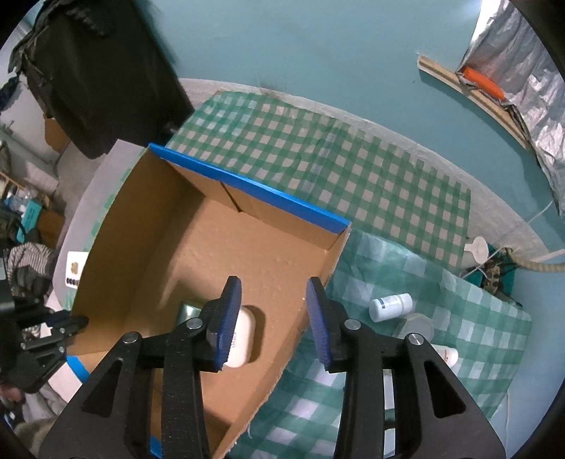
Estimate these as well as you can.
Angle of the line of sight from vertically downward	13°
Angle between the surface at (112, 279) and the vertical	0°
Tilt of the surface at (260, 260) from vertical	85°
